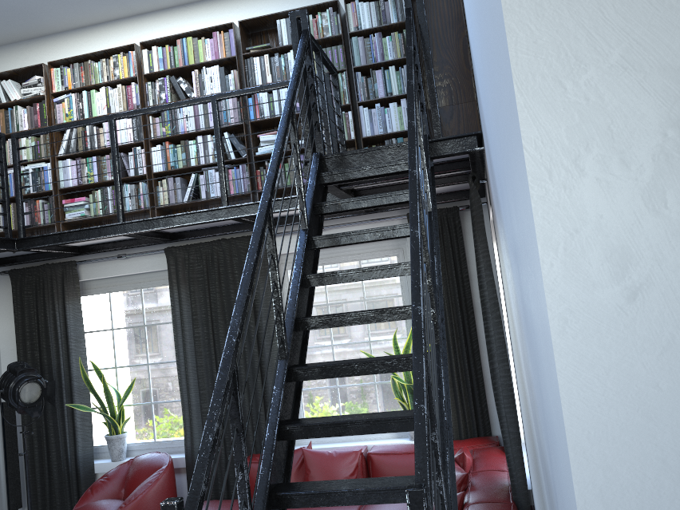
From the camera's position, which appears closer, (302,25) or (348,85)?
(302,25)

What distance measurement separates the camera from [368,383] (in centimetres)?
586

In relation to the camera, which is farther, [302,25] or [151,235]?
[151,235]

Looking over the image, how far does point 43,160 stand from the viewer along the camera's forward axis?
6.10 meters

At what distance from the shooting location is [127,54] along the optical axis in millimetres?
5983

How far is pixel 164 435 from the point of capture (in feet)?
20.4

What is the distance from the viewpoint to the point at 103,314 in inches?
252

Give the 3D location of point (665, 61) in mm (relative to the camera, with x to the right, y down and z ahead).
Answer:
(463, -277, 1016)

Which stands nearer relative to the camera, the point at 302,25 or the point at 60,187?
the point at 302,25

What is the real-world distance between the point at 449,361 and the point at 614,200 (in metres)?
4.62

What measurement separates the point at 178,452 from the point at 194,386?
2.29ft

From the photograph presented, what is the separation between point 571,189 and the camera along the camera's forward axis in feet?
3.40

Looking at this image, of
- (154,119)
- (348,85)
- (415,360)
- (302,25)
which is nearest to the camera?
(415,360)

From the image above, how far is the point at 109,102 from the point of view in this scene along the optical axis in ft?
19.7

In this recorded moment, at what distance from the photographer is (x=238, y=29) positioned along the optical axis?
589 centimetres

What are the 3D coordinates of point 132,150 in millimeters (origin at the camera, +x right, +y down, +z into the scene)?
(-1836, -923, 6154)

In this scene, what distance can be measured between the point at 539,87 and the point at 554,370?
1.38 ft

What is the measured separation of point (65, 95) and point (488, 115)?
4802 millimetres

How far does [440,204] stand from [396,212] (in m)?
0.36

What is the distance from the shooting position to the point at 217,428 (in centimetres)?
190

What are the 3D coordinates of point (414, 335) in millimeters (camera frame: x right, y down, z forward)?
(205, 222, 1971)

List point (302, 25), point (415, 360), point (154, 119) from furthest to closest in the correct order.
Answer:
point (154, 119), point (302, 25), point (415, 360)

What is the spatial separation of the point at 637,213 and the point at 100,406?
229 inches
